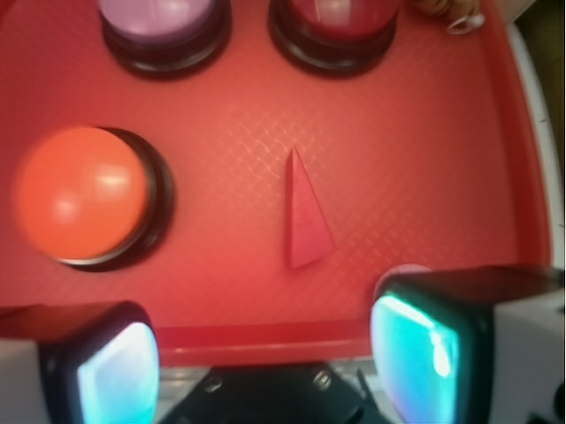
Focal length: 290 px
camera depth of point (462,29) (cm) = 20.4
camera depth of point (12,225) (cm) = 17.7
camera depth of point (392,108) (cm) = 19.7
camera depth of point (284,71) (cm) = 19.6
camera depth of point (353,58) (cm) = 18.6
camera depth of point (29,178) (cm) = 14.6
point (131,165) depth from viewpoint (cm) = 15.1
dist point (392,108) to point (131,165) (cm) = 17.0
